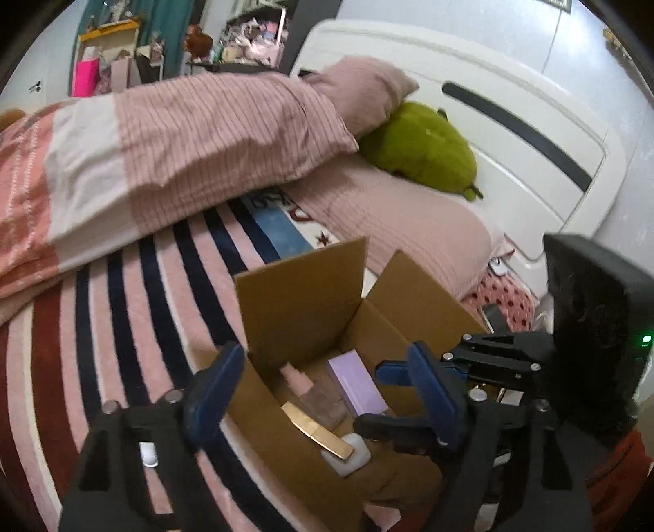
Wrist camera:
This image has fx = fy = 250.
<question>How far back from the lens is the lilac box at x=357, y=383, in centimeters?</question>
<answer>28.0 cm</answer>
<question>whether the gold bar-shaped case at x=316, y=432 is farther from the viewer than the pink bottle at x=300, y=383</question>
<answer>nope</answer>
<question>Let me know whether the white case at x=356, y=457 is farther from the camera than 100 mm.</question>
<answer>yep</answer>
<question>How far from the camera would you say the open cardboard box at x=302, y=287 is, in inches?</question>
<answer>8.0 in</answer>
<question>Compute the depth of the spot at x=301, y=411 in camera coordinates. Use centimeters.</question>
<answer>24.0 cm</answer>
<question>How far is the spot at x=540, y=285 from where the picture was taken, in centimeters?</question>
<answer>51.6 cm</answer>
